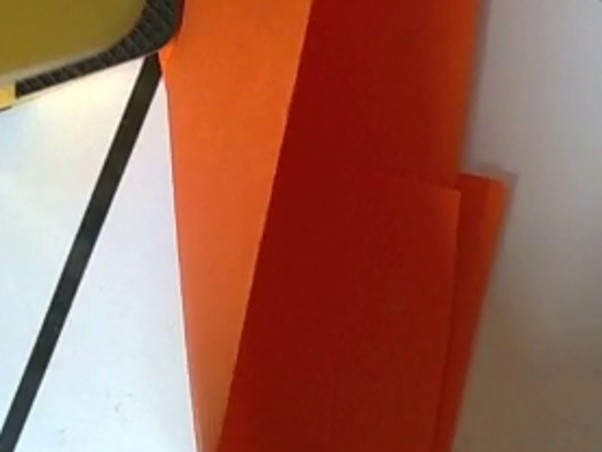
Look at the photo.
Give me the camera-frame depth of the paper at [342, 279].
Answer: 9.6 centimetres
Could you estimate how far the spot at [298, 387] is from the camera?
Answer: 9.9 centimetres
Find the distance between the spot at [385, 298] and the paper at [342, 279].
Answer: 0.5 centimetres
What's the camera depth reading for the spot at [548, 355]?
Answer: 8.8 centimetres
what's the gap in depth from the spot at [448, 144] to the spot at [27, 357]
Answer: 3.9 centimetres
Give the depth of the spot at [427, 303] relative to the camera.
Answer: 9.1 centimetres
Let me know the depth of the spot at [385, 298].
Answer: 9.4 centimetres
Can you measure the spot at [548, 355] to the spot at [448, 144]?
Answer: 2.3 centimetres
